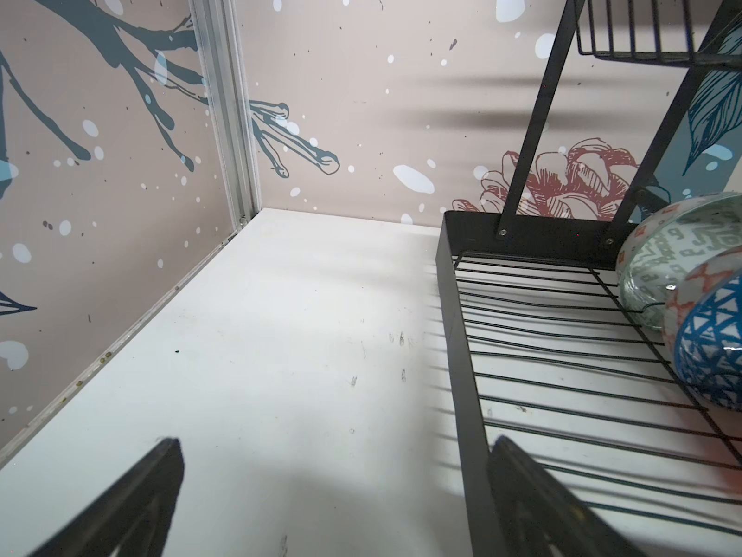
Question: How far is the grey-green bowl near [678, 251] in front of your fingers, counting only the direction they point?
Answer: Still 6.2 in.

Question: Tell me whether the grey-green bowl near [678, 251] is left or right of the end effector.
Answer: It's right for the grey-green bowl near [678, 251].

